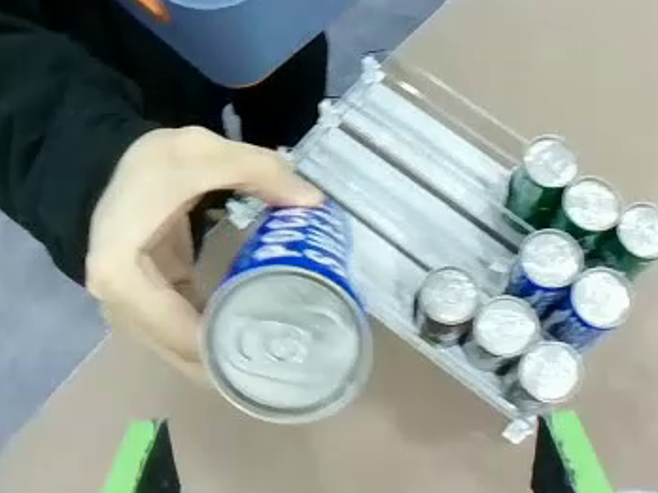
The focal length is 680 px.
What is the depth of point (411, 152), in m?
0.742
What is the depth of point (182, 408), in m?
0.659
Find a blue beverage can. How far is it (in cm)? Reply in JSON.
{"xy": [549, 263], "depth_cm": 54.9}
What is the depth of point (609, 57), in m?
0.781
